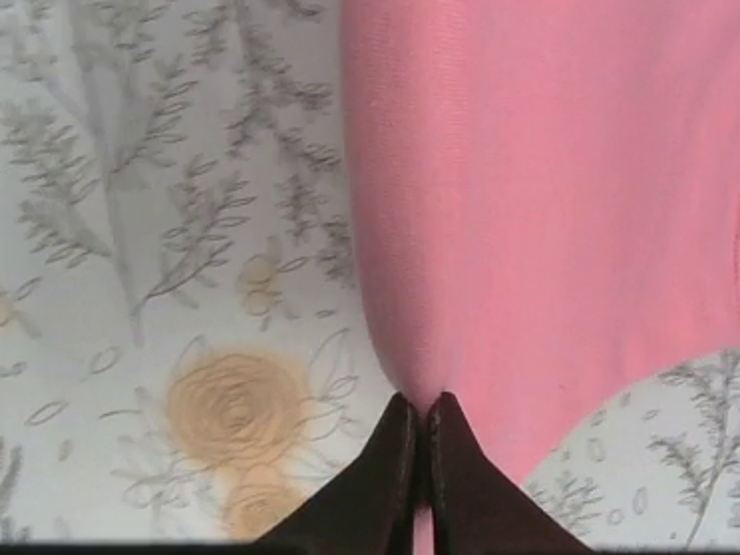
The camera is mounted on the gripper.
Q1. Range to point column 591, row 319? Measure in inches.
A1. Roughly 10.2 in from the viewpoint.

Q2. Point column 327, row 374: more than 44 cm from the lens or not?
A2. Nope

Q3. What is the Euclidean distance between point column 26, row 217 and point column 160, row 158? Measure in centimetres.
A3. About 4.1 cm, straight-line.

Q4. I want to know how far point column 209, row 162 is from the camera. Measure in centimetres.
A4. It's 23.5 cm away.

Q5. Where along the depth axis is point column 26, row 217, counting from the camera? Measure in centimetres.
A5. Point column 26, row 217 sits about 23.1 cm away.

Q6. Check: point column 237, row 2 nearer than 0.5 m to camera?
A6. Yep

